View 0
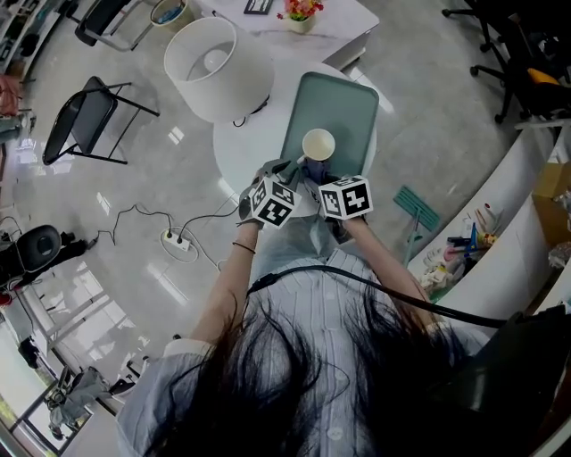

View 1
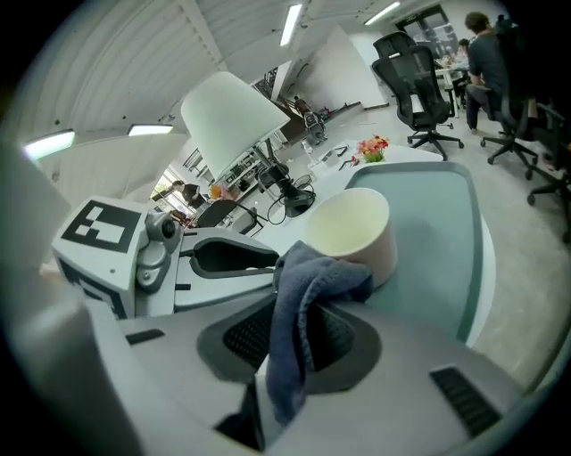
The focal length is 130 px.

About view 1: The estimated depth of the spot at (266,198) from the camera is 2.72m.
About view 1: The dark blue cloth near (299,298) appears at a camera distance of 0.08m.
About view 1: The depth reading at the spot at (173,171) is 3.63m.
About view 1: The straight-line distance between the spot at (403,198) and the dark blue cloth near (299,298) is 0.23m.
